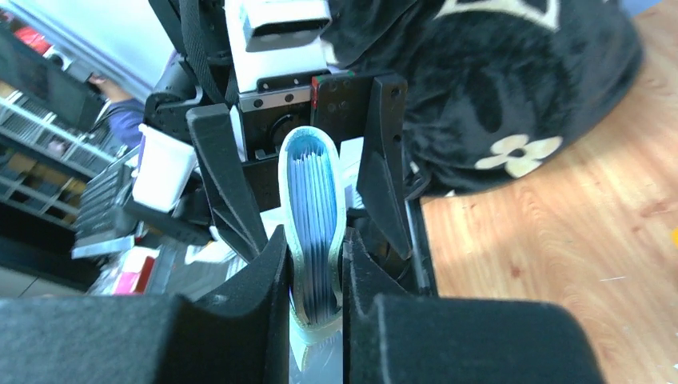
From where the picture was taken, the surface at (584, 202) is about 0.45m away.
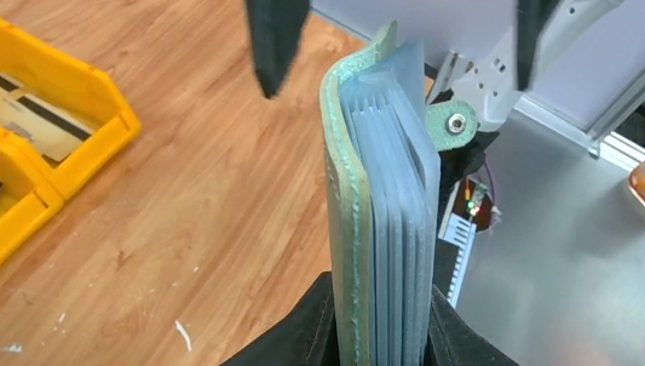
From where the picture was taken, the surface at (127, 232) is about 0.56m away.
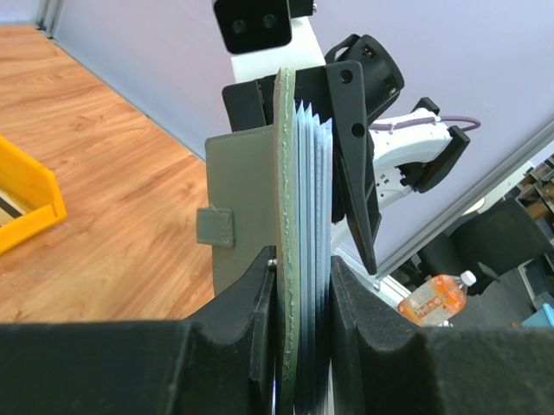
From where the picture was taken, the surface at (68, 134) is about 0.71m away.
